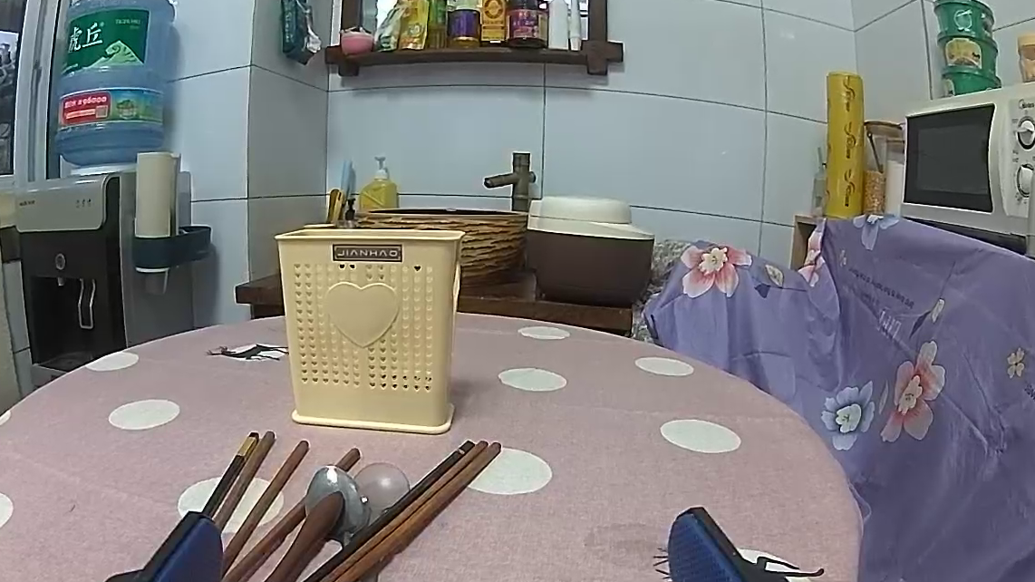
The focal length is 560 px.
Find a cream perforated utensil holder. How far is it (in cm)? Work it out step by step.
Location: (370, 300)
Edge pixels: (363, 427), (370, 230)
Size in pixels = sqrt((370 - 363)^2 + (427 - 230)^2) = 197 px
Actual size: about 15.7 cm
Distance from the camera = focal length * actual size / size in pixels = 560 * 15.7 / 197 = 44.6 cm
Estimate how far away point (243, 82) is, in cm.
104.4
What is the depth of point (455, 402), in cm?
51.0
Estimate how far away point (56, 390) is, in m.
0.494
